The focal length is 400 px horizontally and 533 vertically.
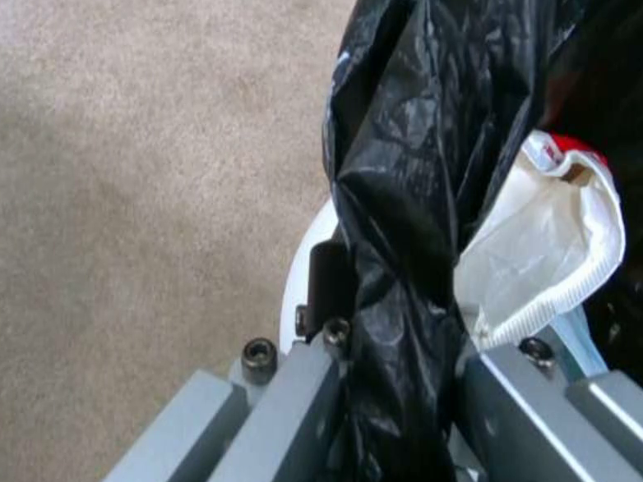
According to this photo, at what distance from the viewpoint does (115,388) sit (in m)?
0.444

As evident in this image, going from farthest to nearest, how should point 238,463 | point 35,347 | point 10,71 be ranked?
point 10,71, point 35,347, point 238,463

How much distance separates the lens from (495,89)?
9.2 cm

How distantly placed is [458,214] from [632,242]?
169 millimetres

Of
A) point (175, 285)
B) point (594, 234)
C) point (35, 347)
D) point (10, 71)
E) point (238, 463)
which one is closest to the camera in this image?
point (238, 463)

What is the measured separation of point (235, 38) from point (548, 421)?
0.777 m

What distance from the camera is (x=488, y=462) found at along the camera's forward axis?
0.087m

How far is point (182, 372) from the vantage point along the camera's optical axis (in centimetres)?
46.9

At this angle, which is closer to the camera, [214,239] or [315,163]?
[214,239]

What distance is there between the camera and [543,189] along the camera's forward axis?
17.0 cm

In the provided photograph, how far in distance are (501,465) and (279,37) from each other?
793mm

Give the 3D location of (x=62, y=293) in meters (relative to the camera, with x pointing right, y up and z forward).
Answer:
(-0.302, -0.046, 0.472)

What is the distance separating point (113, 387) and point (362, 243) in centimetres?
43.9

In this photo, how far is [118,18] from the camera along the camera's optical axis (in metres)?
0.692

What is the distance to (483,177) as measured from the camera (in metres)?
0.094

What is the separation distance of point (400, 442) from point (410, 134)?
1.94 inches

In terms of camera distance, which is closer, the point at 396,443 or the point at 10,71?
the point at 396,443

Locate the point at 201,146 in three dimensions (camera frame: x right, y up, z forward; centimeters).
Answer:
(-18.5, 10.9, 62.1)

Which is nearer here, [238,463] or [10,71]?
[238,463]

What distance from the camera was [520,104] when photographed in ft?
0.299

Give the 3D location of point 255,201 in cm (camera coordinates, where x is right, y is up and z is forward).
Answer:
(-9.9, 4.5, 60.3)

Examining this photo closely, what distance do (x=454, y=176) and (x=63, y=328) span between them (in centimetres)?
49.5

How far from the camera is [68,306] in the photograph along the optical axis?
46.7 cm
